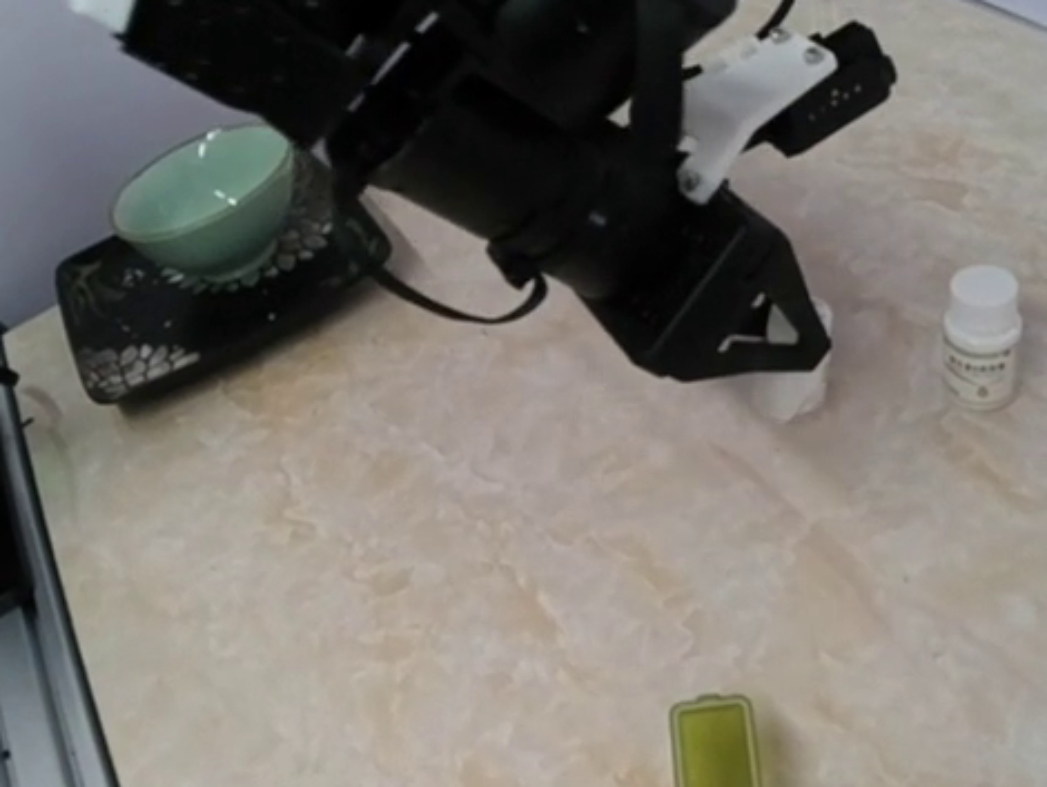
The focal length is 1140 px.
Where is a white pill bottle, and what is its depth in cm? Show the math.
Pixel: (981, 324)
Opposite edges: (943, 337), (1021, 337)
Size in the image = 1021 − 943 = 78 px
True size ≈ 3.3 cm
Depth = focal length × true size ÷ size in the image = 1140 × 3.3 ÷ 78 = 48.2 cm
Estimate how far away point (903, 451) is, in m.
0.480
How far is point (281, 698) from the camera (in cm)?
46.3
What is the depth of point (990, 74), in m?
0.681
